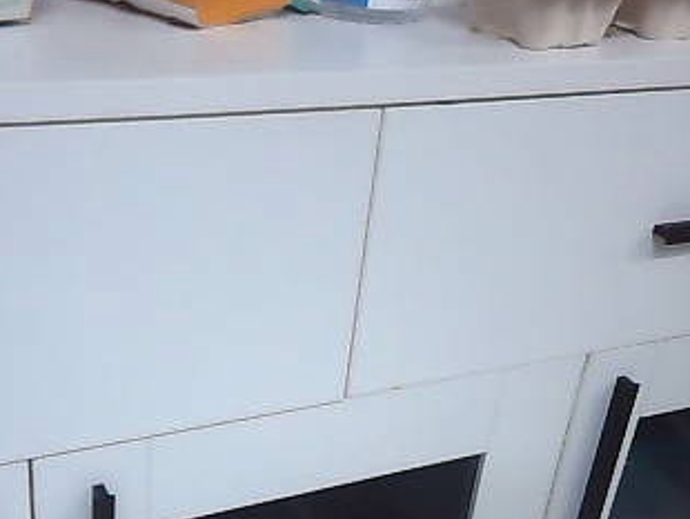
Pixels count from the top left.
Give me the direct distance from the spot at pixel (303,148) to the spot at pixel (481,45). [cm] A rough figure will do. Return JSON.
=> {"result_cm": 15}
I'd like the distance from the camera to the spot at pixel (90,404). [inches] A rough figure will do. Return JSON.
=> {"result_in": 22}
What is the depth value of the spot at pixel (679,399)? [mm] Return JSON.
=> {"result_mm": 819}
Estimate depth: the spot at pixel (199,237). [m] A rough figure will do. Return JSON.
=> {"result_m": 0.54}
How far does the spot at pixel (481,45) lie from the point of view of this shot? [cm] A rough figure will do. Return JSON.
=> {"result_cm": 63}
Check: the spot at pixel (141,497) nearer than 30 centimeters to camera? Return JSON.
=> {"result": false}
